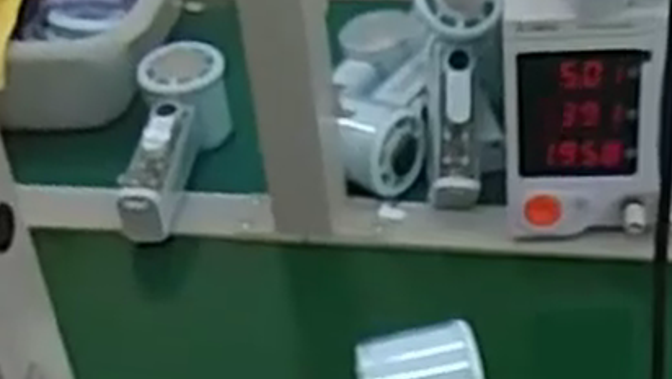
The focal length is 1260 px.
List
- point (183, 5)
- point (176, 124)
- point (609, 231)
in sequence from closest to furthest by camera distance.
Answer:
1. point (609, 231)
2. point (176, 124)
3. point (183, 5)

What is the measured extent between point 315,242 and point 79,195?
14.7cm

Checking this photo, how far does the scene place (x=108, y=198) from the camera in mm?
799

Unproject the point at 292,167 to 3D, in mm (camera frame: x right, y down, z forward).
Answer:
(-26, -13, 766)

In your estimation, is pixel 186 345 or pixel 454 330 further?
pixel 186 345

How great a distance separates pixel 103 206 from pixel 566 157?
0.289 metres

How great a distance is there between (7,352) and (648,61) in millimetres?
417

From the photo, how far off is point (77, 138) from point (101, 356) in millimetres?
171

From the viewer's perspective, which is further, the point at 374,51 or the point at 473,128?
the point at 374,51

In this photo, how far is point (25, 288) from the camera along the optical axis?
416 mm

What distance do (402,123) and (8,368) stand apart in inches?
17.31

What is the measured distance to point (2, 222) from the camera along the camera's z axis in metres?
0.399

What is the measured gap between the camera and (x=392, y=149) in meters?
0.809

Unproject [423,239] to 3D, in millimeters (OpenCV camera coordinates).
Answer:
(55, 31, 788)

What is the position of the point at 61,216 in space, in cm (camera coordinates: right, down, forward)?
(-16.7, 1.7, 79.1)

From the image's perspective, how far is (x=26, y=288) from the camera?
417mm

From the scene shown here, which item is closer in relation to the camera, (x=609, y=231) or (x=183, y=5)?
(x=609, y=231)

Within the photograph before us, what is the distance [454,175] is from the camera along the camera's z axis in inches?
30.98

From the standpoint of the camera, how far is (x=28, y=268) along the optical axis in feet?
1.369

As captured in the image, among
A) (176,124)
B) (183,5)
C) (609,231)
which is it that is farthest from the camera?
(183,5)

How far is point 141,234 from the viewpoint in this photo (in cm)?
81.0

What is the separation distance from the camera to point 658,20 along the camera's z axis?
2.248ft

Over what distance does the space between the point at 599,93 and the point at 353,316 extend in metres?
0.235
